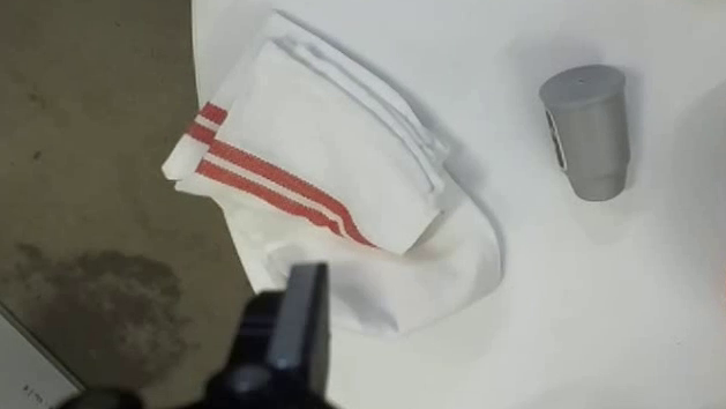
[request] Checking: how far is the spot at <336, 43> from my camera right now? Report lengths in cm.
[reply] 51.1 centimeters
[request] Pick the farther one: the spot at <107, 77> or the grey cup seen at <590, 132>.
[reply] The spot at <107, 77>
[request] distance camera the spot at <367, 326>
Report lengths in cm.
[reply] 53.5 centimeters
[request] What's the camera depth reading for the spot at <68, 45>? Report lengths in cm.
[reply] 149.2 centimeters
